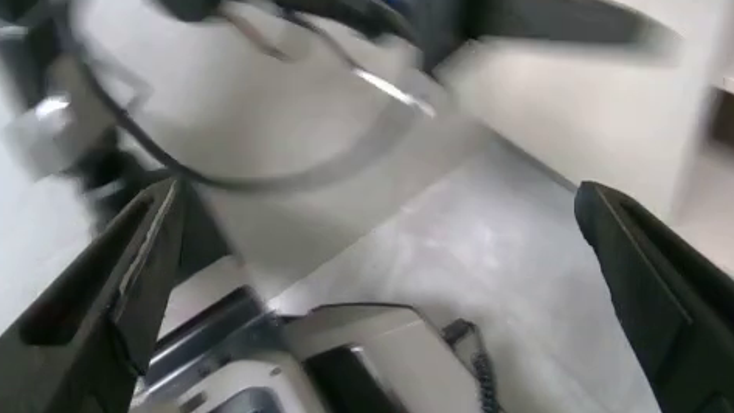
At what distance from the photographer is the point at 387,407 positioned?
78.3 centimetres

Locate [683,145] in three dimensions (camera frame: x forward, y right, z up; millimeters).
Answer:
(596, 364, 71)

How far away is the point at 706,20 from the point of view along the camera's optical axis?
18.77 inches

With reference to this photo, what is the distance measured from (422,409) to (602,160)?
17.94 inches

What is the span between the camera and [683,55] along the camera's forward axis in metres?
0.52

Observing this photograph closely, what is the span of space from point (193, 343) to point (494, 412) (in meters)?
0.46

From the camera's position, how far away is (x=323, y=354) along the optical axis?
0.84 metres

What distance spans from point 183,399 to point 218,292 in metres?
0.12

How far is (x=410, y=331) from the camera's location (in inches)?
33.86

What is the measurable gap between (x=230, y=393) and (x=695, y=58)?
0.59m

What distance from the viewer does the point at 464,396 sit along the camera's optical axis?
0.79m

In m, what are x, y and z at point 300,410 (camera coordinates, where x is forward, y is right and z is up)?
(0.553, -0.073, -0.224)

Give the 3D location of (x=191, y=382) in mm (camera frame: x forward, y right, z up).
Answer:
(559, -196, -197)

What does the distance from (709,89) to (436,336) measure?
0.53m

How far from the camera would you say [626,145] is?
2.225ft

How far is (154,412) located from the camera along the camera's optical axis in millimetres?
533

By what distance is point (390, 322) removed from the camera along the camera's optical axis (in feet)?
2.86
